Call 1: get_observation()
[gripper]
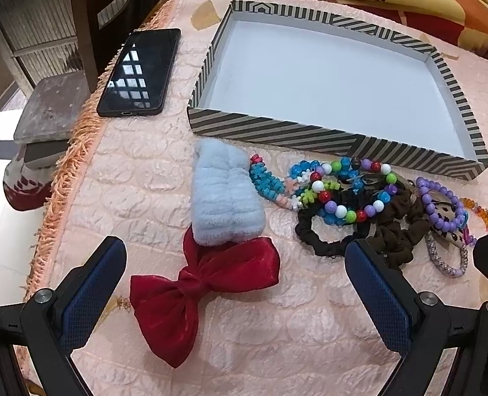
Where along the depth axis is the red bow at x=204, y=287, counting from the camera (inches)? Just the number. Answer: 6.8
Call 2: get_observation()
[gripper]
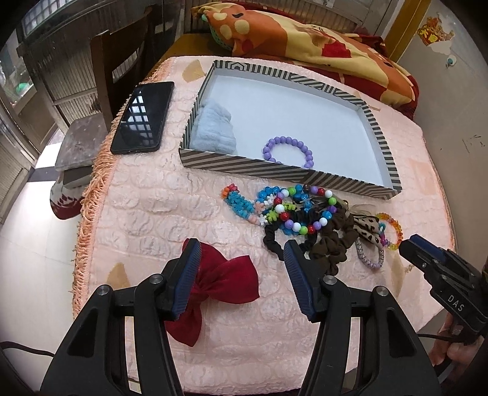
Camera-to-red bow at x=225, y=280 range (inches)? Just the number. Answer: 6.4
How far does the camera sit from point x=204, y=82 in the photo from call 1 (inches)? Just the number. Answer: 9.7
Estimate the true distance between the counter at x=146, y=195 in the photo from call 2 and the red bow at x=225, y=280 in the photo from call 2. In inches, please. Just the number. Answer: 5.1
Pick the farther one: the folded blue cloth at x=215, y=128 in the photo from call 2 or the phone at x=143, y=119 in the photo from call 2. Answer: phone
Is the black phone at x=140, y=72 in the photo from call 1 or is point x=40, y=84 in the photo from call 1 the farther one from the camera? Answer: point x=40, y=84 in the photo from call 1
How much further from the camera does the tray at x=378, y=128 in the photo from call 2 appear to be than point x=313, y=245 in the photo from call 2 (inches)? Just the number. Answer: 3.3
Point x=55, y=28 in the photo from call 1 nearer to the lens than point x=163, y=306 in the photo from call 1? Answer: No.
